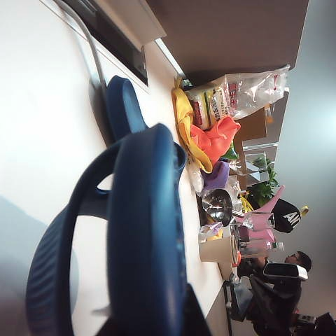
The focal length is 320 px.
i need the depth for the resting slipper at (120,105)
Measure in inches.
Around 16.9 inches

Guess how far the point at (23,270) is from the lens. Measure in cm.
Around 27.8 centimeters

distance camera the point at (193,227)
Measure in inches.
Around 33.7 inches

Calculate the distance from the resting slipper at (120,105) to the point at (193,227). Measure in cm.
Around 50.9 centimeters

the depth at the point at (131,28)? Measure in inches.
Around 23.6 inches

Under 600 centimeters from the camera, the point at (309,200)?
Yes

